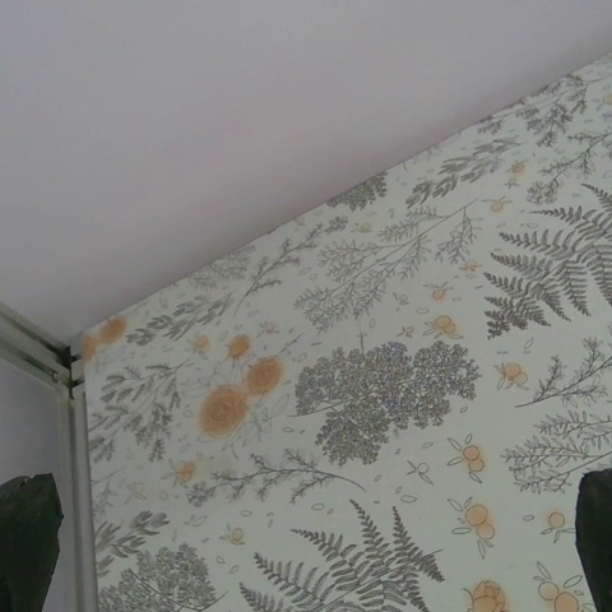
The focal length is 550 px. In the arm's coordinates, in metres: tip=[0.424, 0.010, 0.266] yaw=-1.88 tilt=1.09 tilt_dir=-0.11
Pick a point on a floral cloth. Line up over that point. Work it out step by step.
Floral cloth: pixel (539, 315)
Spot straight below the gripper: below the picture
Offset right in the picture ≈ 0.069 m
Offset up in the picture ≈ 0.183 m
Picture right, in the arm's axes = (cos(yaw), sin(yaw)) = (cos(-1.88), sin(-1.88)) = (-0.304, -0.953)
Picture up, in the arm's axes = (-sin(yaw), cos(yaw)) = (0.953, -0.304)
Move = offset right * picture right + offset up * picture up = 0.069 * (-0.304, -0.953) + 0.183 * (0.953, -0.304) = (0.153, -0.121) m
Goal = tip + move = (0.424, 0.010) + (0.153, -0.121) = (0.577, -0.111) m
Length of the move = sqrt(0.153^2 + (-0.121)^2) = 0.195 m
Already lined up (within 0.02 m)? 0.195 >= 0.02, so no
